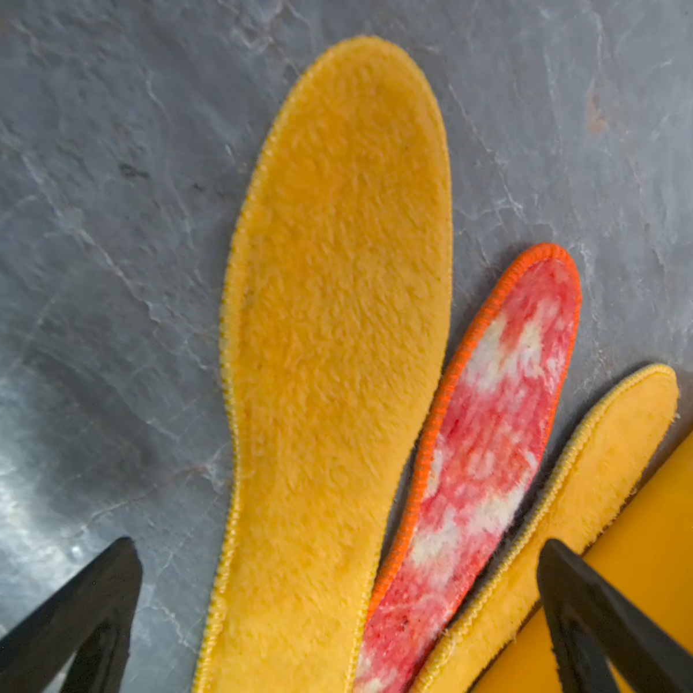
The axial distance from the jaws to the yellow insole @ (338, 278) is 46 mm.
Compared with the fingertips, the yellow insole @ (338, 278) sits off to the side by 1 mm to the left.
